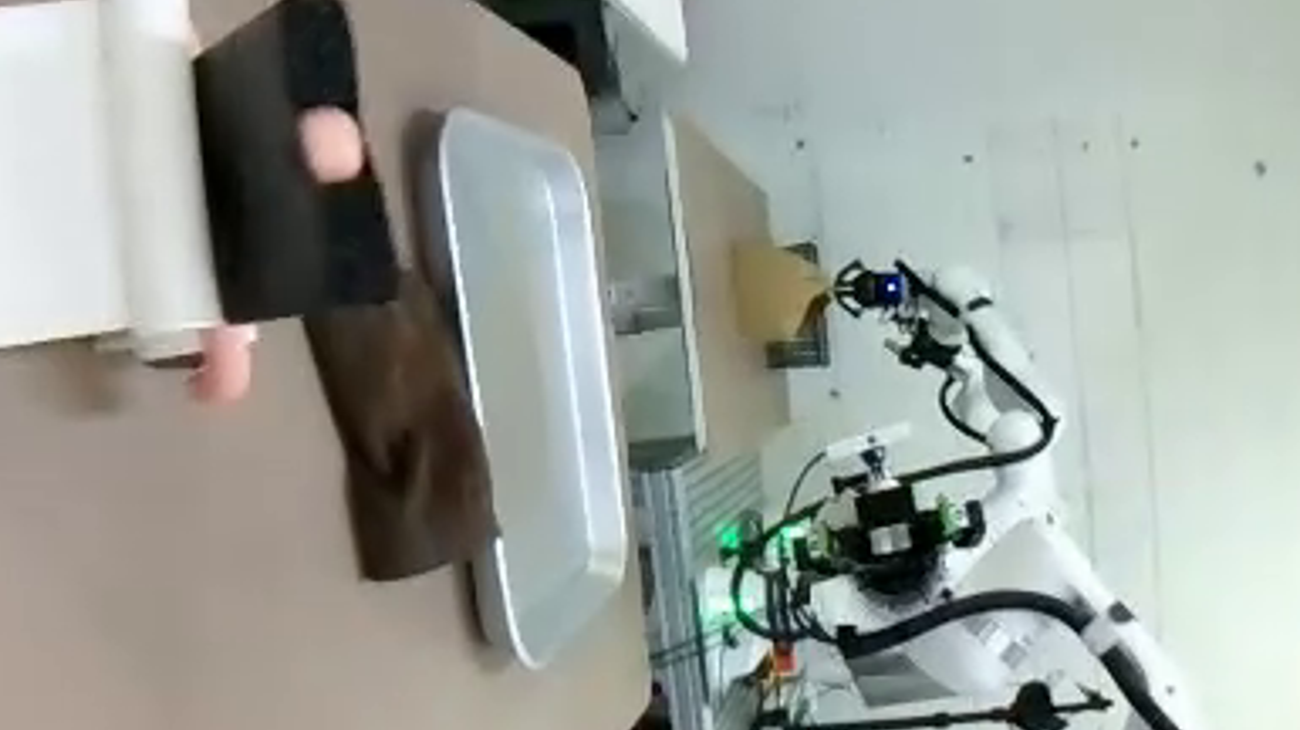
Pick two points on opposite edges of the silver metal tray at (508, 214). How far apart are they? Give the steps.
True size ≈ 37.1 cm
Edges: (492, 120), (570, 642)
Apparent size = √((570 − 492)² + (642 − 120)²) = 528 px
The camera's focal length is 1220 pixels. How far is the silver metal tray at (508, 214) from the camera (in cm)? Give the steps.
Depth = focal length × true size ÷ apparent size = 1220 × 37.1 ÷ 528 = 85.7 cm
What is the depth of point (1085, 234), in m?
3.74
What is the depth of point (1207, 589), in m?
3.75
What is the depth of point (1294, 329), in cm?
360.1
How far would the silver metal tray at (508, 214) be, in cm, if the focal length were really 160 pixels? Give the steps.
Depth = focal length × true size ÷ apparent size = 160 × 37.1 ÷ 528 = 11.2 cm
